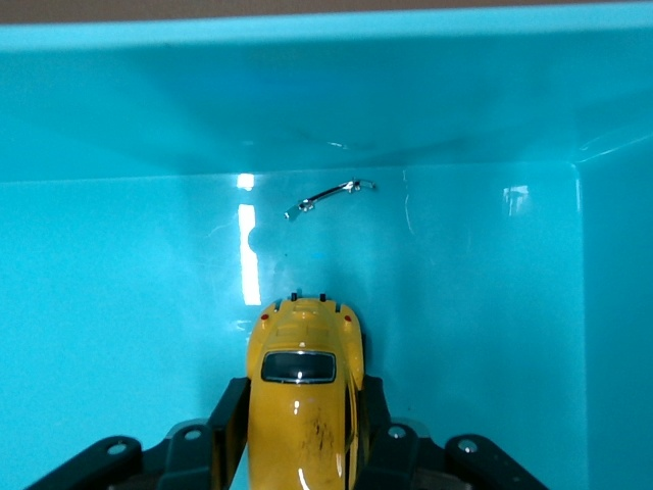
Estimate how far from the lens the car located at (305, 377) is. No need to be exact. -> around 14 cm
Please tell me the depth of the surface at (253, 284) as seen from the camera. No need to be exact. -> around 18 cm
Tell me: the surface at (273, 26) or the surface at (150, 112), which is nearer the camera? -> the surface at (273, 26)
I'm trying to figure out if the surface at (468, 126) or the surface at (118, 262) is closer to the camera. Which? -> the surface at (468, 126)
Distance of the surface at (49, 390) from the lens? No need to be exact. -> around 18 cm
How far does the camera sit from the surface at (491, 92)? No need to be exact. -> around 10 cm
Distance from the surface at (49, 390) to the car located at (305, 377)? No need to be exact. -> around 13 cm
